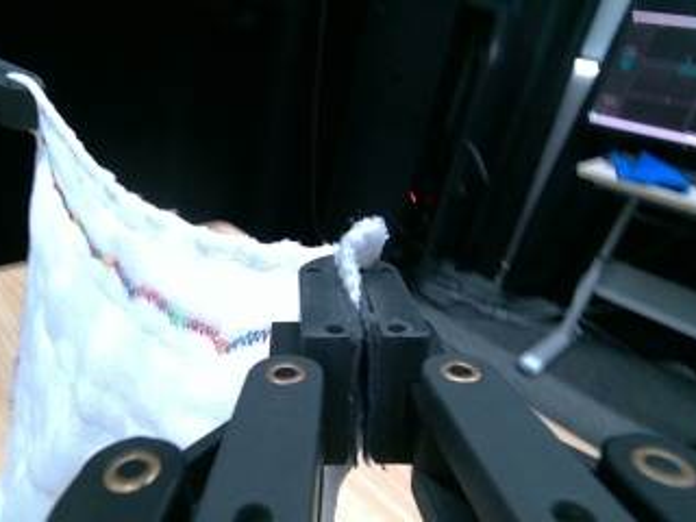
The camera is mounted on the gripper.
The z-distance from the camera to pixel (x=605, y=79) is one hundred fifty-nine centimetres.
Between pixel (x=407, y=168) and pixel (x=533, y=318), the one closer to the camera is pixel (x=407, y=168).
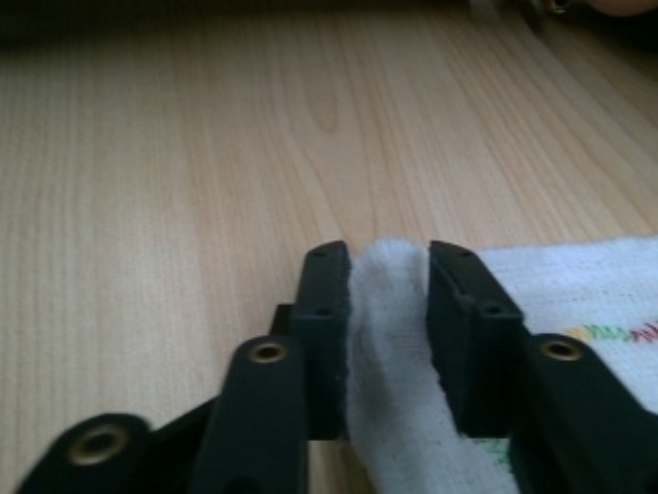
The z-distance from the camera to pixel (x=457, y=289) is eight centimetres.
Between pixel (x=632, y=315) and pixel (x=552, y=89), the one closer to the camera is pixel (x=632, y=315).
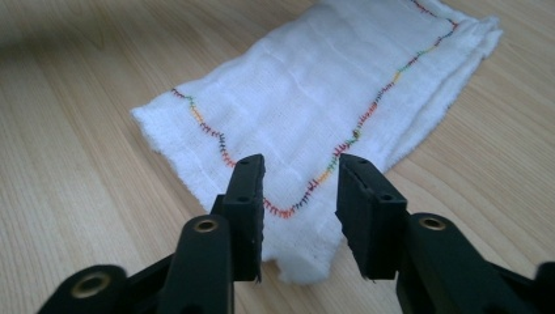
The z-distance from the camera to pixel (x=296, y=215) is fifteen centimetres.
